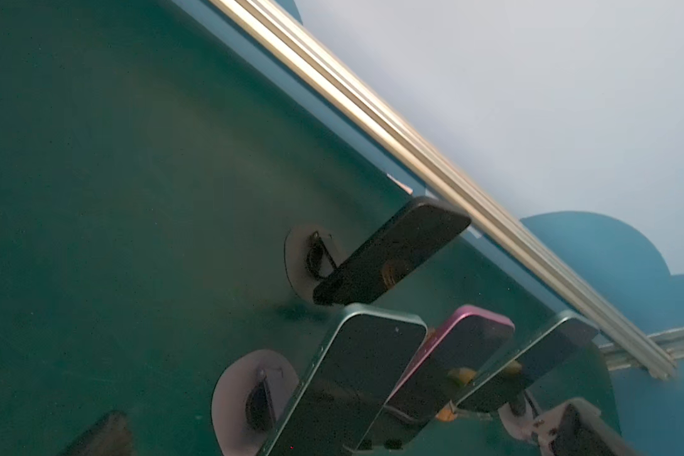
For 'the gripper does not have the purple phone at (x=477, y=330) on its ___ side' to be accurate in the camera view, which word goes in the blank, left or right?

Left.

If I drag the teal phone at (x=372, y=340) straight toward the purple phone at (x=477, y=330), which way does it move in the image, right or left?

Right.

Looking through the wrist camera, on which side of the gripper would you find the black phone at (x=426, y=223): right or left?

Right.

